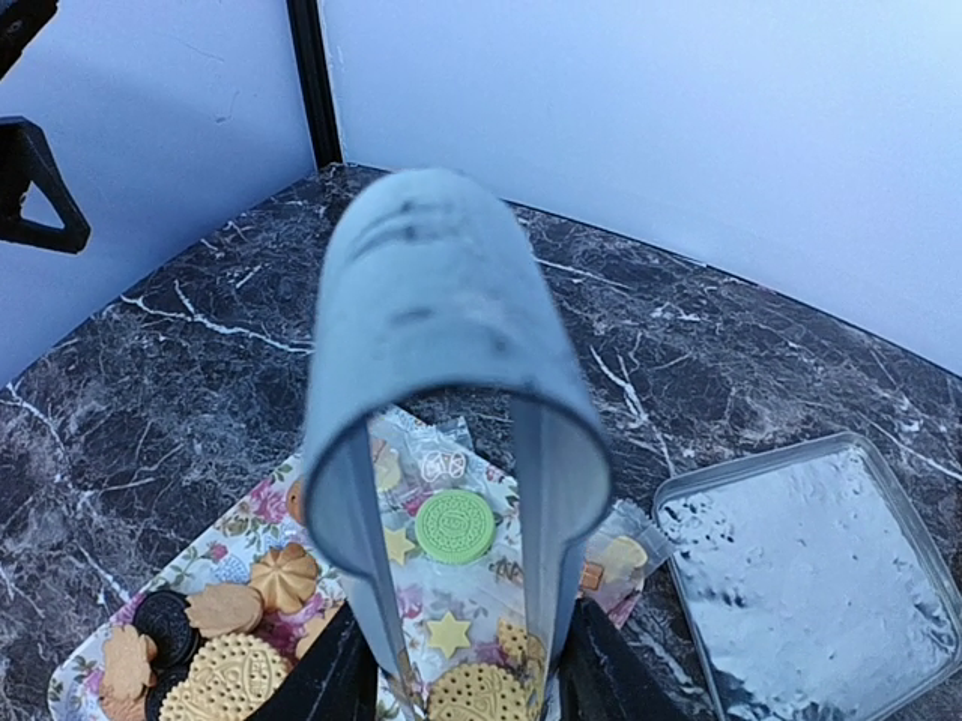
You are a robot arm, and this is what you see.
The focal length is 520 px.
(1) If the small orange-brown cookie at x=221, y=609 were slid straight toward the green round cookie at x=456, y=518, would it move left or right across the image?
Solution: right
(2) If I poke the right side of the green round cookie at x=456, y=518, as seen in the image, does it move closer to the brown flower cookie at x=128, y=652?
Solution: yes
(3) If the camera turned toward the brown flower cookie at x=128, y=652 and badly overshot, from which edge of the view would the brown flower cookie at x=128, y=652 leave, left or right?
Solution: right
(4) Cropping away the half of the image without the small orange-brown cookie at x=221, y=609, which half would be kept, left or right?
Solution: left
